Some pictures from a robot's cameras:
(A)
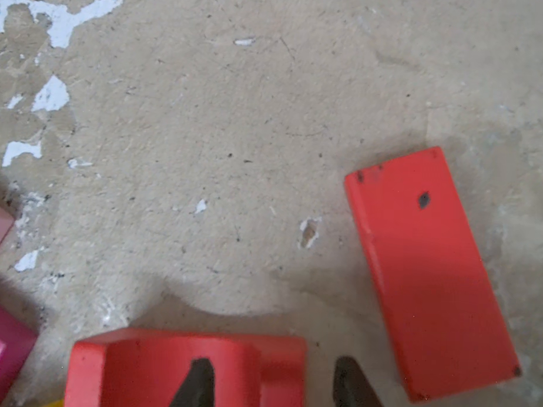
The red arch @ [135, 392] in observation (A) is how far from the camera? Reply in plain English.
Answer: Maybe 4.4 inches.
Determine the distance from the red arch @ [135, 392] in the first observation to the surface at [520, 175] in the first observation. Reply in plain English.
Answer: They're about 5.1 inches apart.
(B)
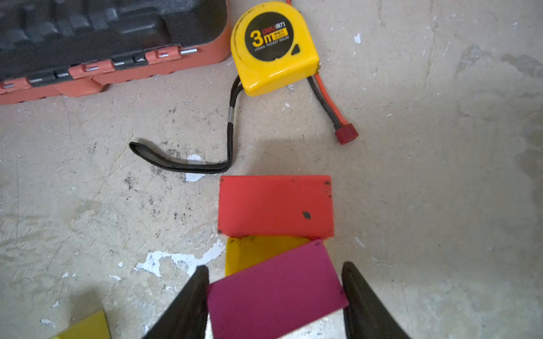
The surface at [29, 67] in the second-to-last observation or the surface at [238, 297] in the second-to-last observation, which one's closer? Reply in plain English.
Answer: the surface at [238, 297] in the second-to-last observation
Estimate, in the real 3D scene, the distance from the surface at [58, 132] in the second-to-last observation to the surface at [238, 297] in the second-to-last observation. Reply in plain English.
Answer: Straight line: 3.6 inches.
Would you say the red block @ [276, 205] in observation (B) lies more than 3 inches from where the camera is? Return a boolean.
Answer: true
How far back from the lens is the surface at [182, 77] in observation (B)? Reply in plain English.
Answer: 6.5 inches or so.
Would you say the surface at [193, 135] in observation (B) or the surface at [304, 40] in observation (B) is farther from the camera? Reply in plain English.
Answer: That's the surface at [193, 135] in observation (B).
